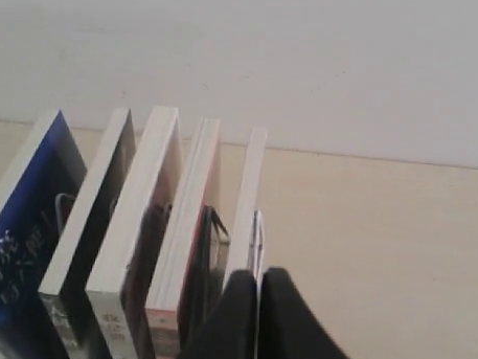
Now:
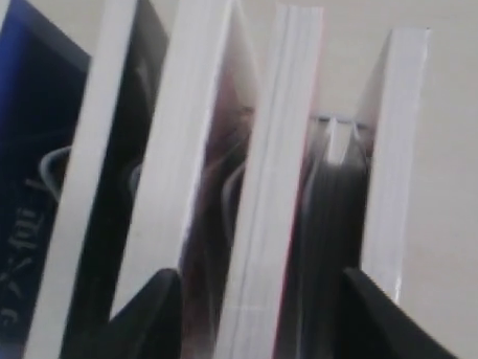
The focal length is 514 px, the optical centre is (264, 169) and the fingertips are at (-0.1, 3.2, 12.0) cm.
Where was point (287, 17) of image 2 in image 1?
[202, 125]
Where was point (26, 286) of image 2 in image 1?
[27, 276]
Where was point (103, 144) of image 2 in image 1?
[99, 182]
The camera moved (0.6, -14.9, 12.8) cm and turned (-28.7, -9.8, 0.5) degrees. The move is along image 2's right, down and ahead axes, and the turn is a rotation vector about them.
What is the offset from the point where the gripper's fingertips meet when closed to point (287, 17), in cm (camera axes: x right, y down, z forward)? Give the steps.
In image 1: (202, 125)
Lens distortion: small
Corrected for the turn = (202, 125) rotated by (28.7, 9.8, -0.5) degrees = (287, -171)
Disparity in y = -171 − 17 = -188 px
Pixels from centre = -171 − 169 = -340 px
Depth = (focal length × move down − pixels from centre × move ahead) ÷ disparity = (514 × (-14.9) − (-340) × 12.8) ÷ (-188) = (-7658.6 − (-4352)) ÷ (-188) = -3306.6 ÷ (-188) = 17.6 cm
Right of the camera = (x − centre x) × depth ÷ focal length = (287 − 264) × 17.6 ÷ 514 = 0.8 cm
Down from the camera = (y − centre y) × depth ÷ focal length = (17 − 169) × 17.6 ÷ 514 = -5.2 cm
From the fingertips = (right, down, depth) − fingertips = (0.8, -5.2, 17.6) − (-0.1, 3.2, 12.0) = (0.9, -8.4, 5.6) cm
Between the fingers? no
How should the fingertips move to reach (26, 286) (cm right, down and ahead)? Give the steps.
In image 1: (27, 276)
Lens distortion: small
Corrected for the turn = (27, 276) rotated by (28.7, 9.8, -0.5) degrees = (124, 15)
Disparity in y = 15 − 286 = -271 px
Pixels from centre = 15 − 169 = -154 px
Depth = (focal length × move down − pixels from centre × move ahead) ÷ disparity = (514 × (-14.9) − (-154) × 12.8) ÷ (-271) = (-7658.6 − (-1971.2)) ÷ (-271) = -5687.4 ÷ (-271) = 21.0 cm
Right of the camera = (x − centre x) × depth ÷ focal length = (26 − 264) × 21.0 ÷ 514 = -9.7 cm
Down from the camera = (y − centre y) × depth ÷ focal length = (286 − 169) × 21.0 ÷ 514 = 4.8 cm
From the fingertips = (right, down, depth) − fingertips = (-9.7, 4.8, 21.0) − (-0.1, 3.2, 12.0) = (-9.6, 1.6, 9.0) cm
Between the fingers? no
